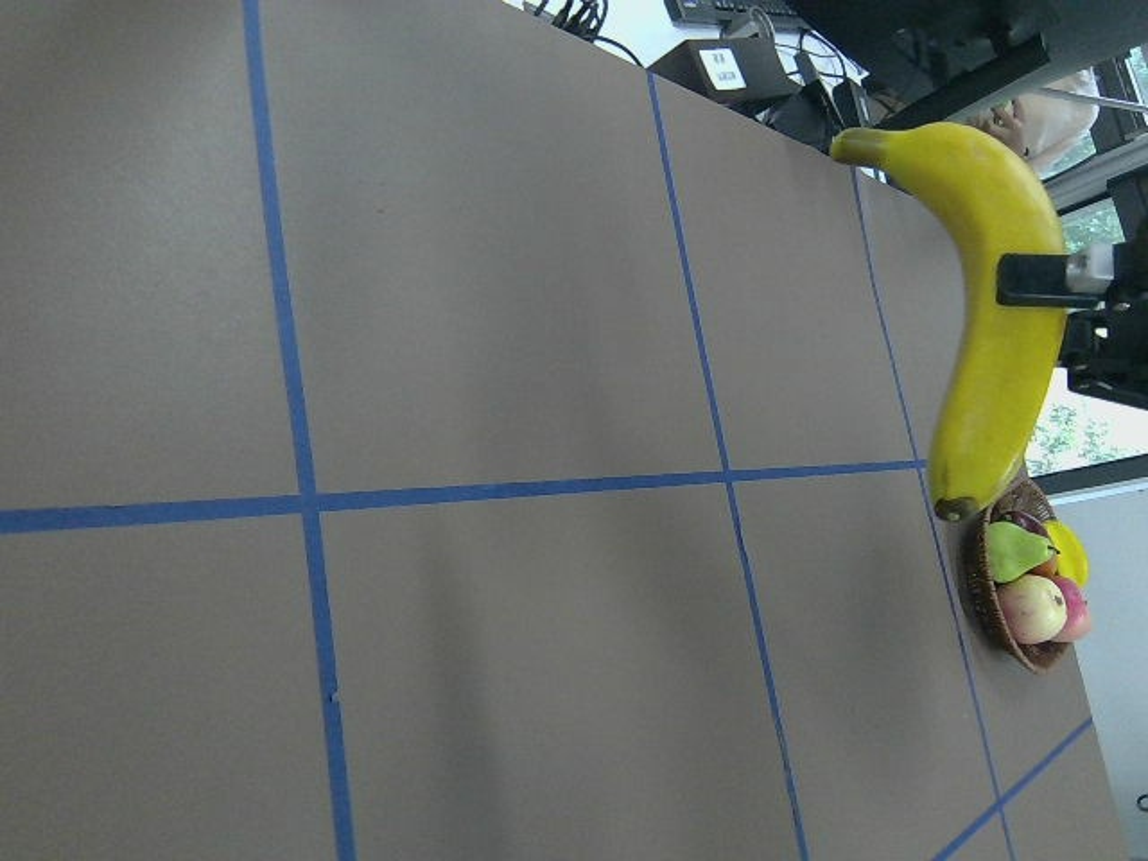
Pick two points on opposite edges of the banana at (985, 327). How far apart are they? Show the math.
Physical size: about 17.2 cm
Opposite edges: (927, 125), (1023, 457)
Apparent size = sqrt((1023 - 927)^2 + (457 - 125)^2) = 346 px
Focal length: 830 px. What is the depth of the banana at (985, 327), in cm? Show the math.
Depth = focal length * physical size / apparent size = 830 * 17.2 / 346 = 41.3 cm
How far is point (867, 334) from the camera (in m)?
1.006
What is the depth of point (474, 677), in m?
0.498
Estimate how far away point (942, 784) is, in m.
0.867
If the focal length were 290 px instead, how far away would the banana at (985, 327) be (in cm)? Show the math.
Depth = focal length * physical size / apparent size = 290 * 17.2 / 346 = 14.4 cm
